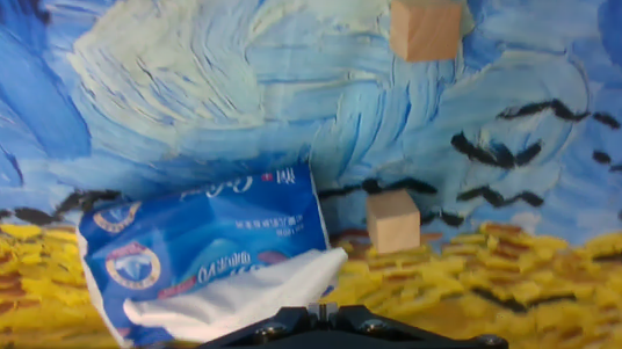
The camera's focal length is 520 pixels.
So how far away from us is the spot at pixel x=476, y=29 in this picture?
approx. 12.4 inches
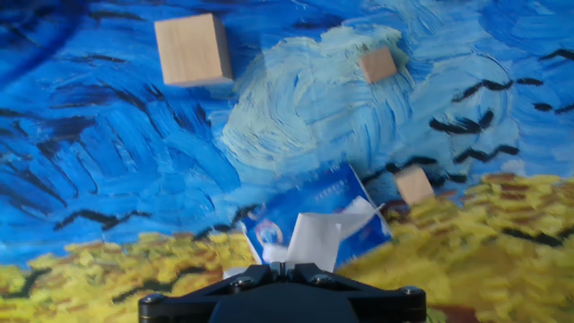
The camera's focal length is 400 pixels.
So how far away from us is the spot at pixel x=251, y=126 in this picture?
approx. 18.2 inches
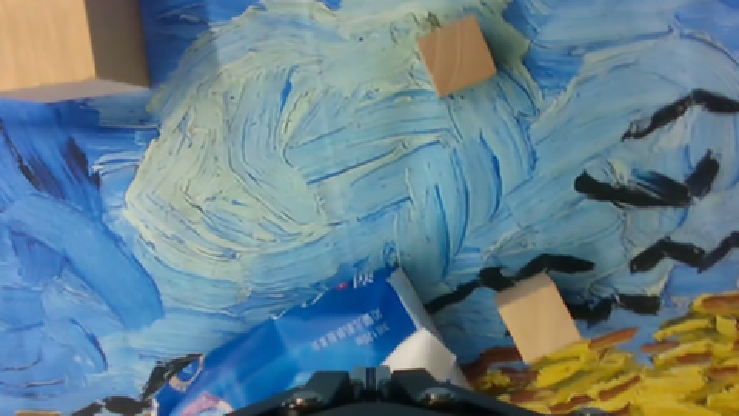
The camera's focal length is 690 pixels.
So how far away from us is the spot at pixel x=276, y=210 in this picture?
approx. 14.5 inches
